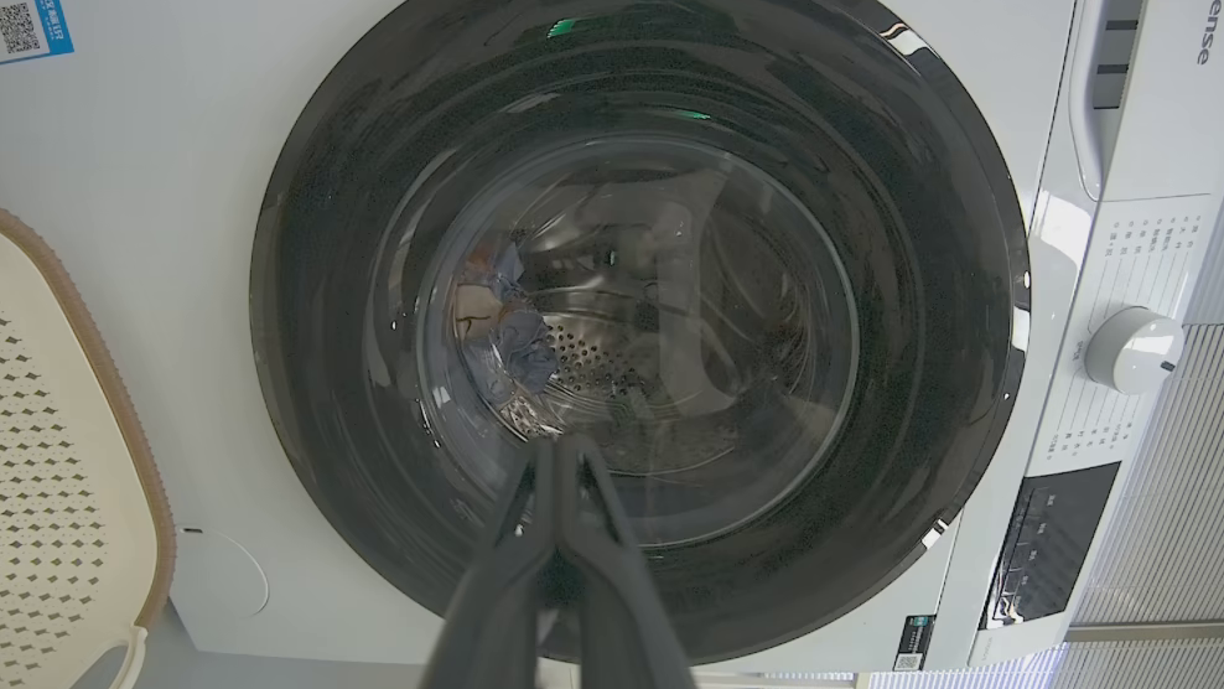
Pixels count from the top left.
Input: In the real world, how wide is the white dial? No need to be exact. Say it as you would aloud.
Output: Forty-seven millimetres.
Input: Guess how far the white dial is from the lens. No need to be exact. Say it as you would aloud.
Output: Three hundred thirty-nine millimetres.
